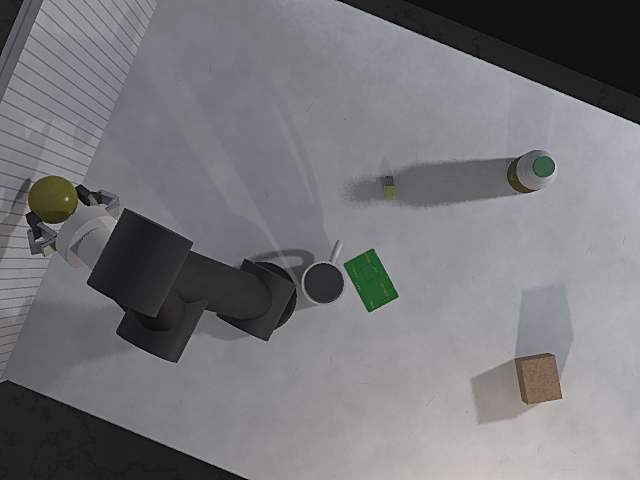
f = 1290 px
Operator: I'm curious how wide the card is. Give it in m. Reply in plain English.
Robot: My estimate is 0.05 m.
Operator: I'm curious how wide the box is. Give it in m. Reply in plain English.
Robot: My estimate is 0.06 m.
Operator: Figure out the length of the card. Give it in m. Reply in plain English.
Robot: 0.08 m or so.
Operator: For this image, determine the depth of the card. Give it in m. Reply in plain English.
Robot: Approximately 2.00 m.
